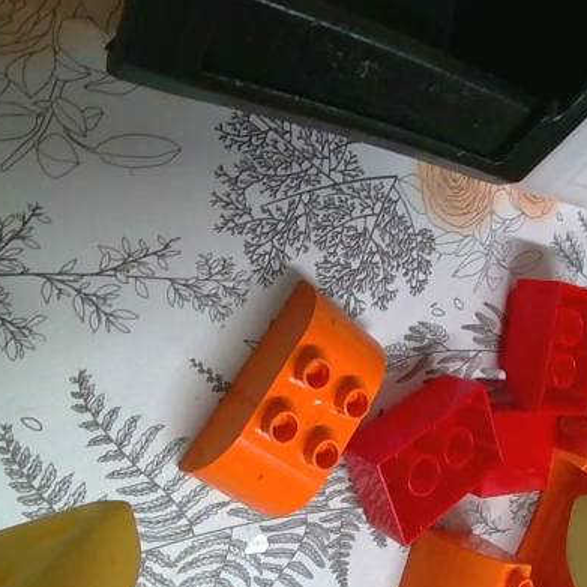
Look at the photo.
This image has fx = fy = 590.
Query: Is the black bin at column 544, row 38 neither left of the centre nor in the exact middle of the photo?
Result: yes
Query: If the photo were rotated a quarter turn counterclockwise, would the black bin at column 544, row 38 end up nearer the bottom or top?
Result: top
